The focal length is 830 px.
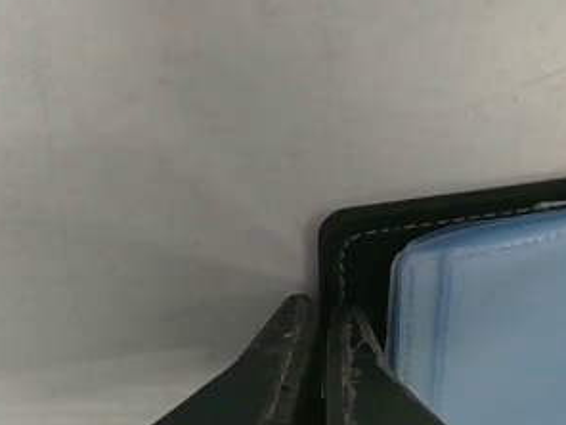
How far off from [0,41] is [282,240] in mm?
54

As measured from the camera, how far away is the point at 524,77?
0.135m

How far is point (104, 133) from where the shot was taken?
0.416 ft

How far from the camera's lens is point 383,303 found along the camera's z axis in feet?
0.494

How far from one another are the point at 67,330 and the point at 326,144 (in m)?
0.054

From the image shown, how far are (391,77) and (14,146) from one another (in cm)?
5.8

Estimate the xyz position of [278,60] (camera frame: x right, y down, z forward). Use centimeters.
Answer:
(0.0, -2.3, 12.6)

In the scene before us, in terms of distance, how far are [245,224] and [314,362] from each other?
1.11 inches

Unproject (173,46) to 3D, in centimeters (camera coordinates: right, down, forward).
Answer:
(-1.6, -2.4, 12.2)

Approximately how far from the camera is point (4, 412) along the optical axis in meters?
0.150

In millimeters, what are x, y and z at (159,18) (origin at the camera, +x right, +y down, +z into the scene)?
(-17, -27, 119)

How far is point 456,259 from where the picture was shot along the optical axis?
147 millimetres

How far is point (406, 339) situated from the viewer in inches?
6.04

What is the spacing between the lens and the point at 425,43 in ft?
0.422

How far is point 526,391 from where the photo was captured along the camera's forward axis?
0.548 ft

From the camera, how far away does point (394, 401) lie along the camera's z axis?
0.095 meters

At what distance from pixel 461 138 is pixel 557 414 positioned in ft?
0.233

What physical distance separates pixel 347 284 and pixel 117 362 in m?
0.043
